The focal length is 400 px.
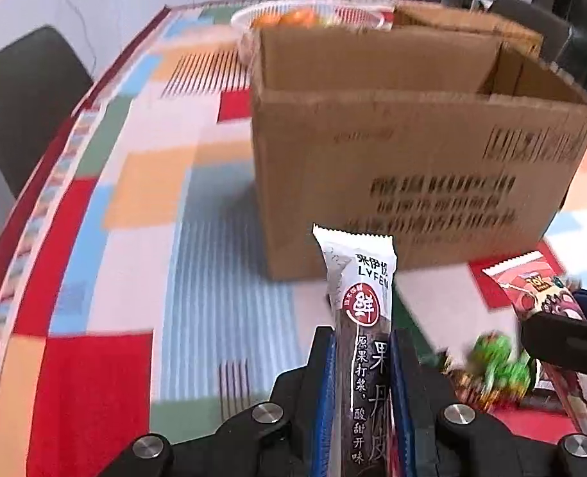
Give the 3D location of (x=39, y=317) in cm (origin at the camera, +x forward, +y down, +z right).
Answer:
(27.4, 6.3, -21.4)

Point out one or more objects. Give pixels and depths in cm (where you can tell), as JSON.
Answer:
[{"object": "open cardboard box", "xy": [419, 163], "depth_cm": 21.8}, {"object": "fruit basket", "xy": [303, 19]}, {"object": "dark fruit-leather bar", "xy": [362, 381], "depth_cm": 10.5}]

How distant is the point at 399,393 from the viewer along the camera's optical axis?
89 mm

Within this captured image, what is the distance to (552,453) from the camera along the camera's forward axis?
6.1 centimetres

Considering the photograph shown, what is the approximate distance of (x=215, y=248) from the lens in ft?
1.055

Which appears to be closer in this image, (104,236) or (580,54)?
(104,236)

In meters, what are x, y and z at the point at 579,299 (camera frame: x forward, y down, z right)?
(0.130, 0.026, 0.117)

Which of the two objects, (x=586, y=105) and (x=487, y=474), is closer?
(x=487, y=474)

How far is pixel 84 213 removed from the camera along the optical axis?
14.17 inches

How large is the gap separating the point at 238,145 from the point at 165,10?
2.843 feet

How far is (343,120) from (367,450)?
6.12 inches

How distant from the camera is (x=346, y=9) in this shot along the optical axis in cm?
65.5

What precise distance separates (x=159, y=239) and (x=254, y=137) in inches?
6.58

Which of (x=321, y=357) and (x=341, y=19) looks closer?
(x=321, y=357)

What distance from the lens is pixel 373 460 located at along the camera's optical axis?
96 mm

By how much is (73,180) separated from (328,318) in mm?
329

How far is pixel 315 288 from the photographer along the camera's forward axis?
29.0cm

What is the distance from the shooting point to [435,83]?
322 millimetres
